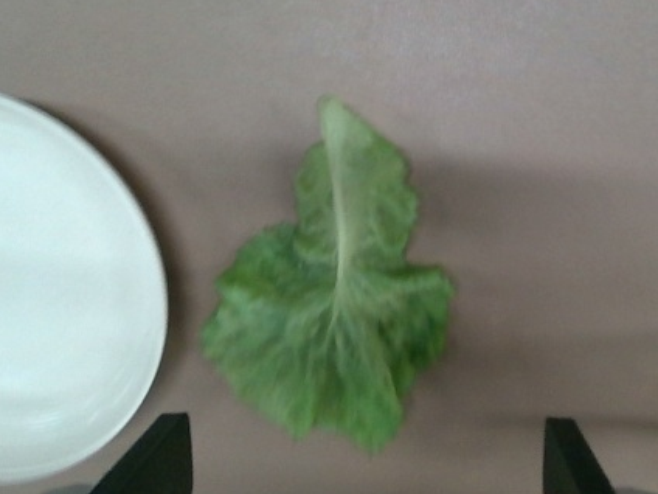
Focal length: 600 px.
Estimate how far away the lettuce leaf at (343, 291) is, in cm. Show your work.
Real span ≈ 14.0 cm
Edges: (270, 418), (406, 183)
Apparent span = √((406 - 270)² + (418 - 183)²) = 272 px
Distance from the camera = focal length × real span / apparent span = 600 × 14.0 / 272 = 30.9 cm
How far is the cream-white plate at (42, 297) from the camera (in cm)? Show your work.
Real span ≈ 18.7 cm
Edges: (40, 112), (40, 476)
Apparent span = 476 - 112 = 364 px
Distance from the camera = focal length × real span / apparent span = 600 × 18.7 / 364 = 30.8 cm
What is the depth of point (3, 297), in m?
0.31
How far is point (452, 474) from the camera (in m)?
0.33
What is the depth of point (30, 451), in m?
0.31
